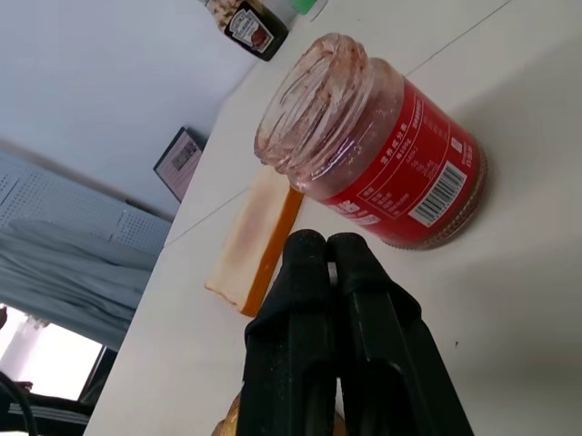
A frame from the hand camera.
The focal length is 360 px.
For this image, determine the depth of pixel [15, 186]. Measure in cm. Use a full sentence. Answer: From the viewpoint of this photo, pixel [15, 186] is 123.7 centimetres away.
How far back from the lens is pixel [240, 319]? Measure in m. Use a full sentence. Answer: Pixel [240, 319] lies at roughly 0.273 metres from the camera.
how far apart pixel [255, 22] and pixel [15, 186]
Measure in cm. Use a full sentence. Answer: The segment joining pixel [255, 22] and pixel [15, 186] has a length of 113.1 centimetres.
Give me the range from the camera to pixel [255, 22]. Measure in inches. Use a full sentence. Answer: Along the camera's viewing axis, pixel [255, 22] is 22.4 inches out.
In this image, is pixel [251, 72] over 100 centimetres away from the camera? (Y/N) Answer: N
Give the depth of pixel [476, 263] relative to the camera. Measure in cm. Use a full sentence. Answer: The range from the camera to pixel [476, 263] is 13.5 centimetres.
